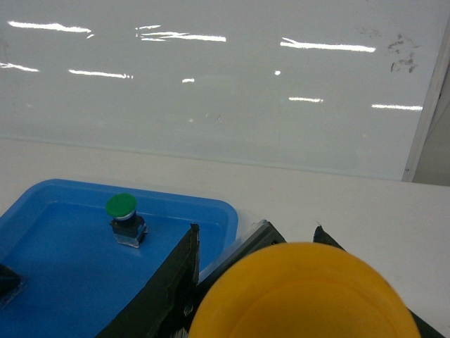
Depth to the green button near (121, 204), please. 0.355m
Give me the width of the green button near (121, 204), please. 0.036m
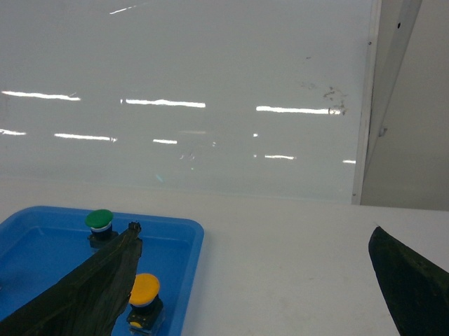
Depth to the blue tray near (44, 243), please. 0.463m
